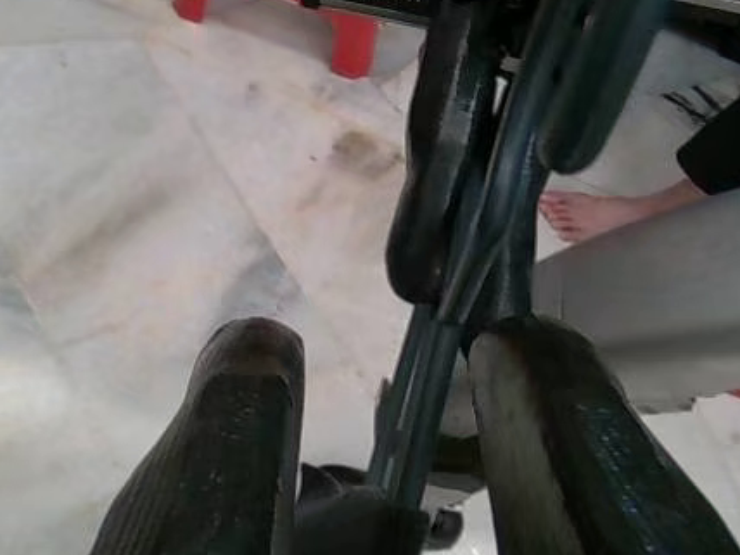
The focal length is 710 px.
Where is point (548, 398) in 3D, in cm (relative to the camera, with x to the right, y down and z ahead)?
(1.9, 1.3, 7.4)

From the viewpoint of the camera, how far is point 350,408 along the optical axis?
2.960 feet

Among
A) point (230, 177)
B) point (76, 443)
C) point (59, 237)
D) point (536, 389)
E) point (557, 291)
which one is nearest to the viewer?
point (536, 389)

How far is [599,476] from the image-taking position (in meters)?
0.065

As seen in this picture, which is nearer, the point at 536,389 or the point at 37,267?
the point at 536,389

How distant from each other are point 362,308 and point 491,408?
89.0 centimetres

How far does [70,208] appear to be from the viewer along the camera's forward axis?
3.074 ft

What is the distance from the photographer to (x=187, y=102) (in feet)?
3.550

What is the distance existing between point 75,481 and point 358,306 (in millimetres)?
428

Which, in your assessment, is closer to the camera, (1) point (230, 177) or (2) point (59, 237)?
(2) point (59, 237)

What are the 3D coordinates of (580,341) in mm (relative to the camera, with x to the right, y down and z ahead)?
(26, 8, 87)

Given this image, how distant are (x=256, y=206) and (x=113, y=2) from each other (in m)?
0.455

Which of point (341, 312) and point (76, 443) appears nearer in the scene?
point (76, 443)

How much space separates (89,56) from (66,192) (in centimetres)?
26.2

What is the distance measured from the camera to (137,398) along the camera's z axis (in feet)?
2.732

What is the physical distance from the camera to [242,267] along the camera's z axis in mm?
962

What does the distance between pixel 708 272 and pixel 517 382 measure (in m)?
0.265

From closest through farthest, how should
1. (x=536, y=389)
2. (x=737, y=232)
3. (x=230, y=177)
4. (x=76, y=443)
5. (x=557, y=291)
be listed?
(x=536, y=389), (x=737, y=232), (x=557, y=291), (x=76, y=443), (x=230, y=177)

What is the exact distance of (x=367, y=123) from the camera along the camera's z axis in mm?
1152

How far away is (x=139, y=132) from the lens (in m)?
1.030

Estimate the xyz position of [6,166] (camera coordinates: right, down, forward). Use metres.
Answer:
(-0.506, -0.154, 0.944)

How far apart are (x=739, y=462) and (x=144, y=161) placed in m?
0.963

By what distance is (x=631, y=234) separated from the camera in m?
0.349
